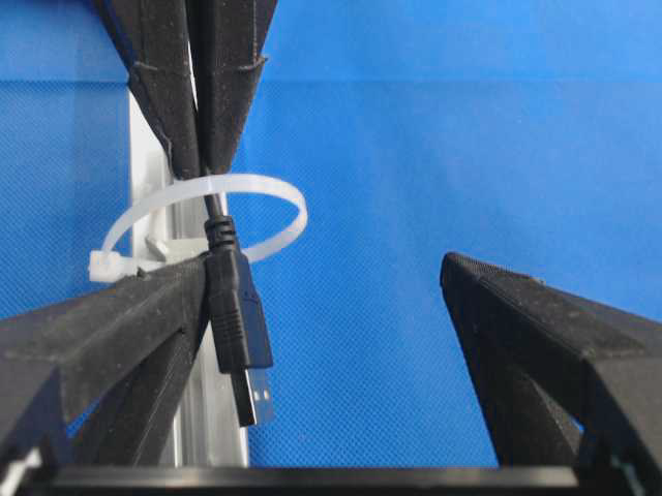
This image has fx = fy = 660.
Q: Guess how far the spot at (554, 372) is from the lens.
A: 9.3 centimeters.
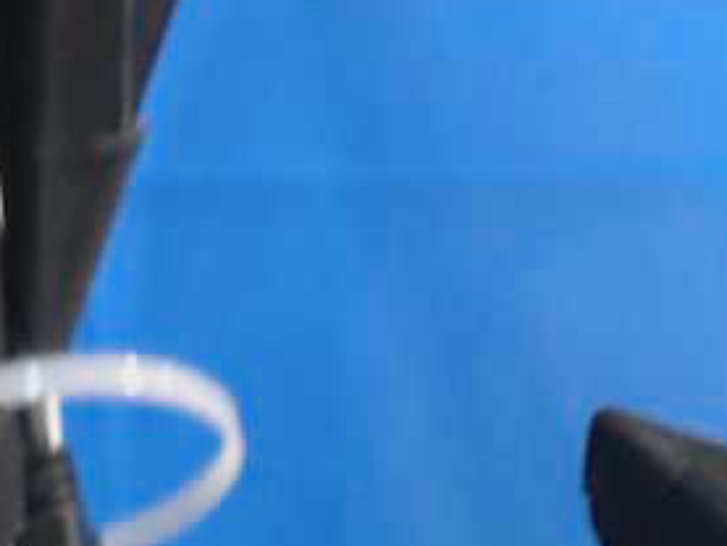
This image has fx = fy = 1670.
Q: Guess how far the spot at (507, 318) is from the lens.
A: 30.3 centimeters.
